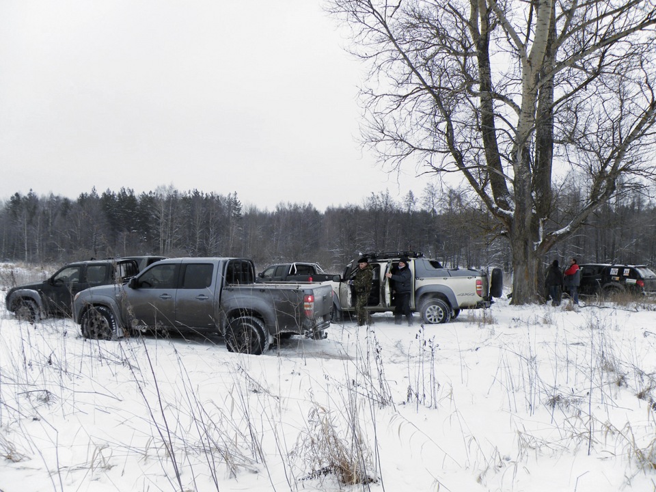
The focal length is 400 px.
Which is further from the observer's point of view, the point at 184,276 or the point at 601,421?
the point at 184,276

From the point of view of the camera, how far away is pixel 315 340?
26.8 ft

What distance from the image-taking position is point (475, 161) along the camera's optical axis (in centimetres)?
1362

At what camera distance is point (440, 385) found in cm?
457

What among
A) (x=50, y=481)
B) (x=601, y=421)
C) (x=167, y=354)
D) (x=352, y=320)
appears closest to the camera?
(x=50, y=481)

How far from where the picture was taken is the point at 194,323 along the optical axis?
24.4 feet

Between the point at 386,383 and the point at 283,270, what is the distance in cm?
1403

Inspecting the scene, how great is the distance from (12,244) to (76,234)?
549 inches

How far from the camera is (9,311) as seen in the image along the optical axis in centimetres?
1016

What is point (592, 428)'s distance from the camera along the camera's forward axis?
3174 mm

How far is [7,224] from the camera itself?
6731 centimetres

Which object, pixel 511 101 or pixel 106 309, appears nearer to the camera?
pixel 106 309

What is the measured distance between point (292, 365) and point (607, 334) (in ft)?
17.6

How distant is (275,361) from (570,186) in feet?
46.5

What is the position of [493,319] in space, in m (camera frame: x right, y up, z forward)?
(4.07, -1.81, 9.95)

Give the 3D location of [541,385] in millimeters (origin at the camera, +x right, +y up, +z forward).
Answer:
(2326, -1522, 4387)

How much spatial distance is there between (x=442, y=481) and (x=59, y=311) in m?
10.3

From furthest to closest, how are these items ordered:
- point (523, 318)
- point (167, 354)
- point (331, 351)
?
point (523, 318) → point (331, 351) → point (167, 354)

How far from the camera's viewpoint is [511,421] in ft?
11.6

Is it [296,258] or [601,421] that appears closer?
[601,421]

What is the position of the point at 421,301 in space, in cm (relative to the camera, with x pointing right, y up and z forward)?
(244, -146, 1054)

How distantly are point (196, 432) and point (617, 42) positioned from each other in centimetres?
1511

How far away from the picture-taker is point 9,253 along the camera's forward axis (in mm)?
61781
